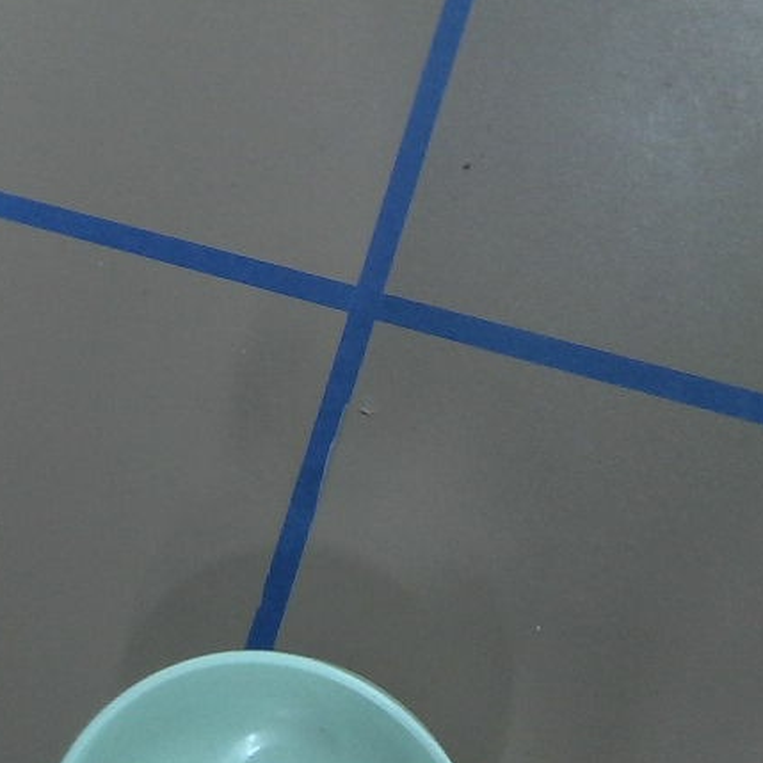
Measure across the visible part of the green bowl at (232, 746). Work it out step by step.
Physical size ≈ 10.7 cm
Opposite edges: (73, 745), (438, 745)
Size in the image = 438 − 73 = 365 px
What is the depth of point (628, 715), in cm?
27.1
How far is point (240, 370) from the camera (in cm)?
30.4
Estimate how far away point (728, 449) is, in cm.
27.3
